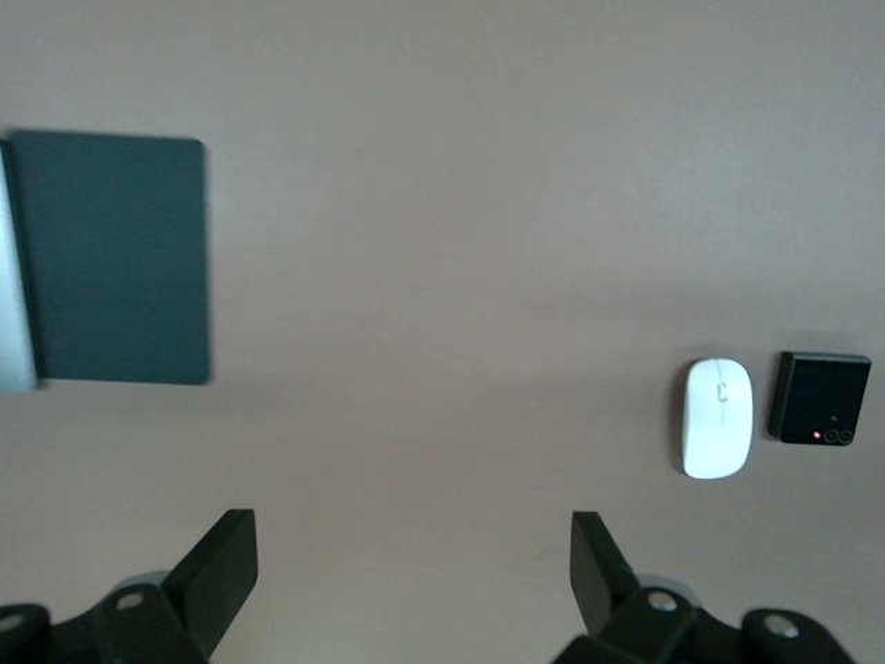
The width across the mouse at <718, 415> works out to 6.1 centimetres.
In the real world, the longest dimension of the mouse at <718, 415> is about 11.1 centimetres.
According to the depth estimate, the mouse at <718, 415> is 46.6 centimetres from the camera.
